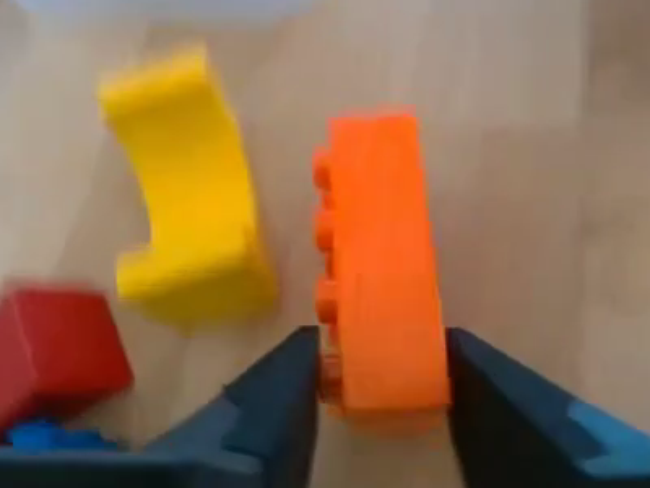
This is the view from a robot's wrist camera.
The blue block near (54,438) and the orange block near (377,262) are 3.1 inches apart.
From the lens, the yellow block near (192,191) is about 5.5 inches away.
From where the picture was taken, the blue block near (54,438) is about 4.4 inches away.
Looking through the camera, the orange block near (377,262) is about 3.8 inches away.
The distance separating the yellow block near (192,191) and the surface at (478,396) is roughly 3.6 inches.
